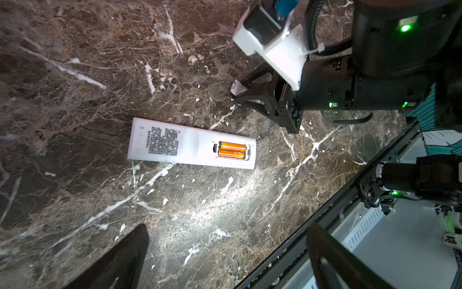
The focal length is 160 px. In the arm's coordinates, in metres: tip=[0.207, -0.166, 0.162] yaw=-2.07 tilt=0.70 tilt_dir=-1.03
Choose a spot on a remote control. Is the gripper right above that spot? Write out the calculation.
Remote control: at (190, 142)
Spot straight below the gripper: (182, 190)
Offset right in the image: about 0.006 m
Offset up in the image: about 0.062 m
Image right, in the arm's axes = (cos(yaw), sin(yaw)) = (cos(-2.07), sin(-2.07)) = (-0.479, -0.878)
Image up, in the arm's axes = (-sin(yaw), cos(yaw)) = (0.878, -0.479)
Move = offset right * image right + offset up * image up = 0.006 * (-0.479, -0.878) + 0.062 * (0.878, -0.479) = (0.052, -0.035) m
New position = tip + move = (0.207, -0.166) + (0.052, -0.035) = (0.259, -0.201) m
Length of the move = sqrt(0.052^2 + (-0.035)^2) = 0.063 m
Lined up (within 0.02 m)? 0.063 >= 0.02, so no
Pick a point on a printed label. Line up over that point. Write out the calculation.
Printed label: at (162, 140)
Spot straight below the gripper: (182, 190)
Offset right in the image: about -0.030 m
Offset up in the image: about 0.065 m
Image right, in the arm's axes = (cos(yaw), sin(yaw)) = (cos(-2.07), sin(-2.07)) = (-0.479, -0.878)
Image up, in the arm's axes = (-sin(yaw), cos(yaw)) = (0.878, -0.479)
Move = offset right * image right + offset up * image up = -0.030 * (-0.479, -0.878) + 0.065 * (0.878, -0.479) = (0.071, -0.005) m
New position = tip + move = (0.207, -0.166) + (0.071, -0.005) = (0.278, -0.171) m
Length of the move = sqrt(0.071^2 + (-0.005)^2) = 0.071 m
Lined up before moving (within 0.02 m)? 0.071 >= 0.02, so no
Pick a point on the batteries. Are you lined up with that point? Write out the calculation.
Batteries: at (232, 147)
Spot straight below the gripper: (182, 190)
Offset right in the image: about 0.069 m
Offset up in the image: about 0.058 m
Image right, in the arm's axes = (cos(yaw), sin(yaw)) = (cos(-2.07), sin(-2.07)) = (-0.479, -0.878)
Image up, in the arm's axes = (-sin(yaw), cos(yaw)) = (0.878, -0.479)
Move = offset right * image right + offset up * image up = 0.069 * (-0.479, -0.878) + 0.058 * (0.878, -0.479) = (0.018, -0.088) m
New position = tip + move = (0.207, -0.166) + (0.018, -0.088) = (0.225, -0.254) m
Length of the move = sqrt(0.018^2 + (-0.088)^2) = 0.090 m
Lined up (within 0.02 m)? 0.090 >= 0.02, so no
